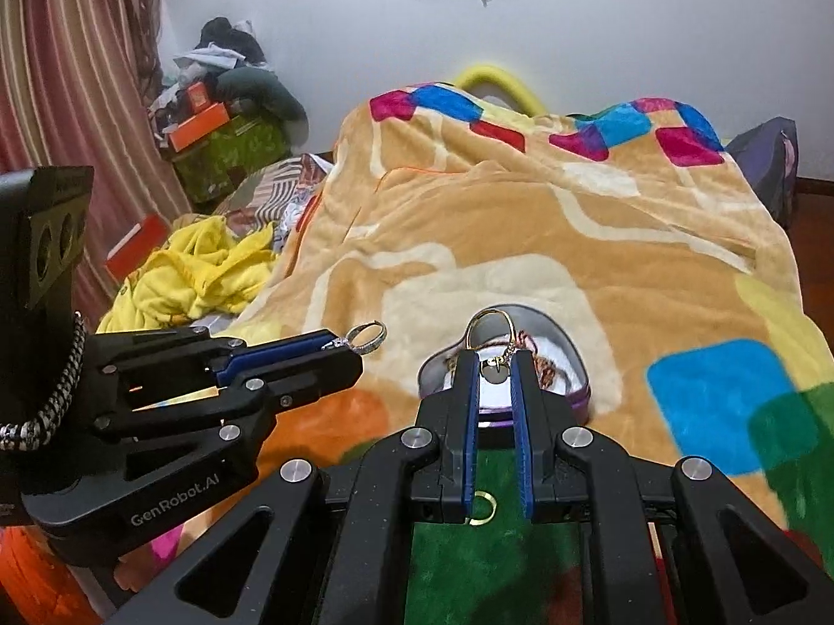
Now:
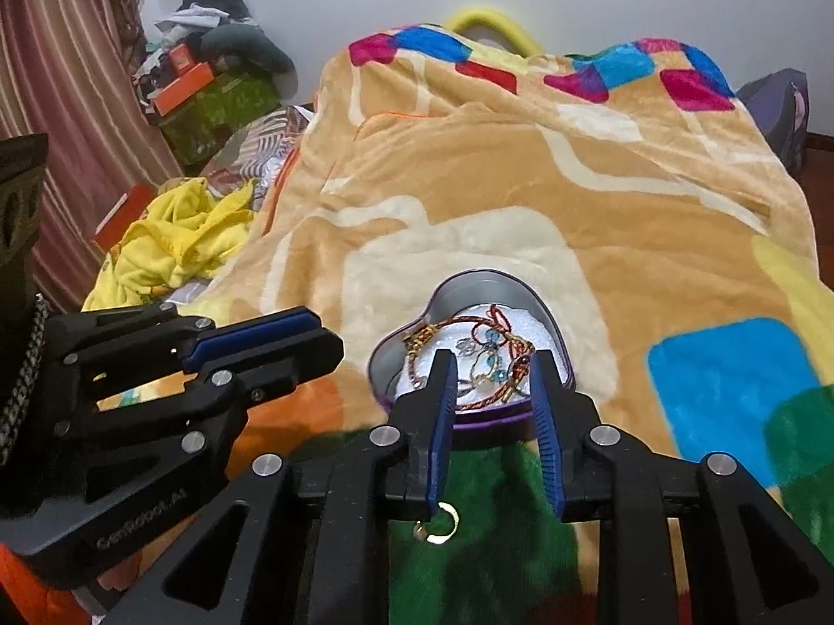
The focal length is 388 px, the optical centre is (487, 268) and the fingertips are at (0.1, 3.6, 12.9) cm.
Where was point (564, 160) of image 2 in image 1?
[572, 214]
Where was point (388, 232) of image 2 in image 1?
[419, 274]
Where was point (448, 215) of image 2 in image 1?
[474, 260]
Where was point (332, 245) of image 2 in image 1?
[369, 283]
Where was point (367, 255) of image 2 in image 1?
[401, 293]
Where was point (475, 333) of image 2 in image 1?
[505, 354]
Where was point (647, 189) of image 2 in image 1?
[643, 237]
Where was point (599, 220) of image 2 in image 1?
[603, 264]
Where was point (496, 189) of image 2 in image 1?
[516, 239]
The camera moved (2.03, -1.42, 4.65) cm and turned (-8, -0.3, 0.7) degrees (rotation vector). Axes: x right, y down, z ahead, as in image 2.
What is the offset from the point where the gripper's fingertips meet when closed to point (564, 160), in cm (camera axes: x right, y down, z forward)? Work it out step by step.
In image 1: (572, 214)
Lens distortion: small
Corrected for the turn = (572, 214) rotated by (8, 0.3, -0.7) degrees = (576, 156)
Disparity in x = 576 − 564 = 12 px
Pixels from centre = 576 − 487 = 89 px
Depth = (focal length × move right − pixels from centre × move ahead) / disparity = (388 × 2.03 − 89 × 4.65) / 12 = (787.64 − 413.85) / 12 = 373.79 / 12 = 31.1 cm
Right of the camera ≈ 6.5 cm
Down from the camera ≈ -9.1 cm
From the fingertips = (right, down, depth) − fingertips = (6.5, -9.1, 31.1) − (0.1, 3.6, 12.9) = (6.4, -12.7, 18.2) cm
If I closed now, would that point be between the fingertips? no
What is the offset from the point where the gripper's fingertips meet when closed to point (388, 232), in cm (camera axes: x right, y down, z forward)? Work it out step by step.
In image 1: (419, 274)
Lens distortion: too large to triangulate
Depth ≈ 30.4 cm
Right of the camera ≈ -8.0 cm
Down from the camera ≈ -2.9 cm
From the fingertips = (right, down, depth) − fingertips = (-8.0, -2.9, 30.4) − (0.1, 3.6, 12.9) = (-8.1, -6.5, 17.5) cm
If I closed now, would that point be between the fingertips? no
